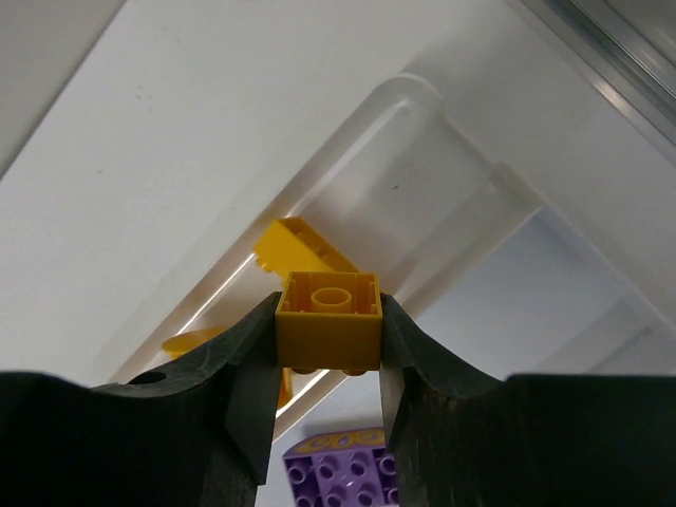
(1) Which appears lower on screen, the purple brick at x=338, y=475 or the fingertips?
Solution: The purple brick at x=338, y=475.
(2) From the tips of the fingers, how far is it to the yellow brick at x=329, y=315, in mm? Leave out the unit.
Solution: 28
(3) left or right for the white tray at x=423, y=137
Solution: right
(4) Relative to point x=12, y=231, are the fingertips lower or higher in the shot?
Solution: Lower.
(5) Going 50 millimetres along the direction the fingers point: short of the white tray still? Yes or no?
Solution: Yes.
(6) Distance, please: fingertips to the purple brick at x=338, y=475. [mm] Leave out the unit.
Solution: 107
